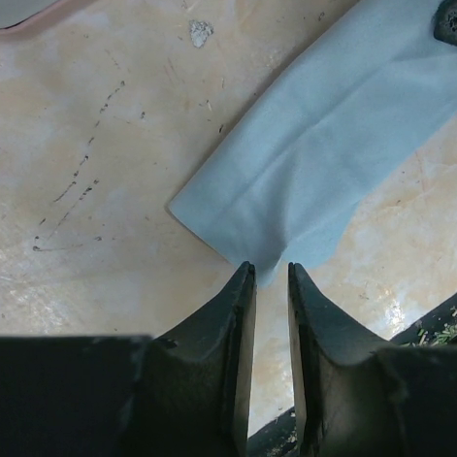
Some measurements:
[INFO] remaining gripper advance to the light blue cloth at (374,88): 60mm.
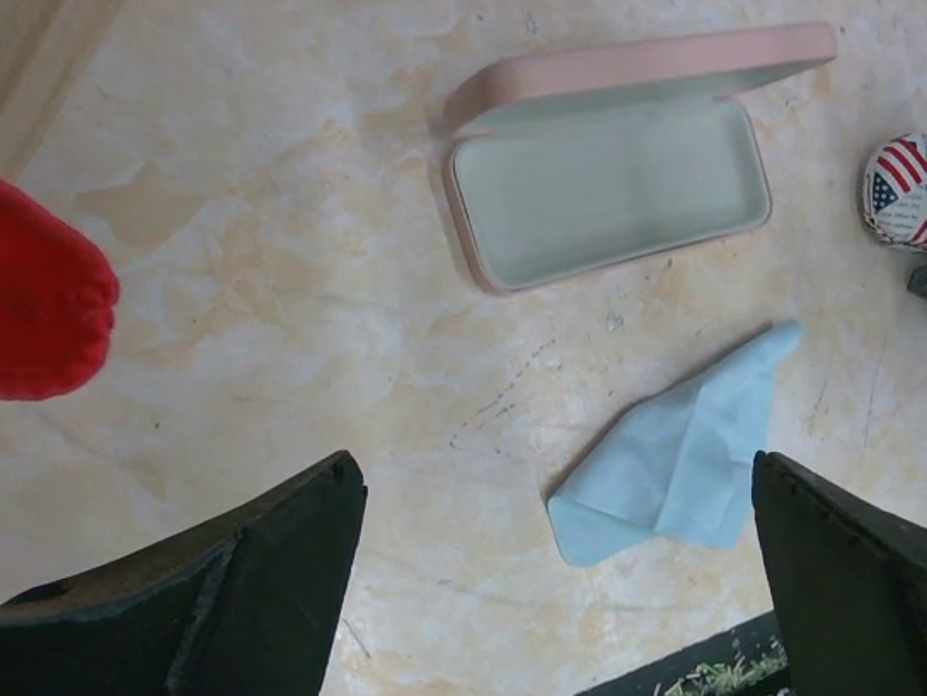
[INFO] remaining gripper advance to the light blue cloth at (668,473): 88mm.
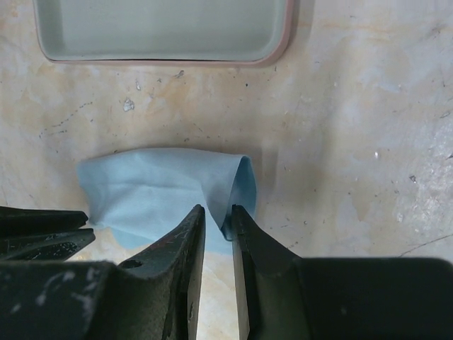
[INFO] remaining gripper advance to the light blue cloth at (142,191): 28mm.
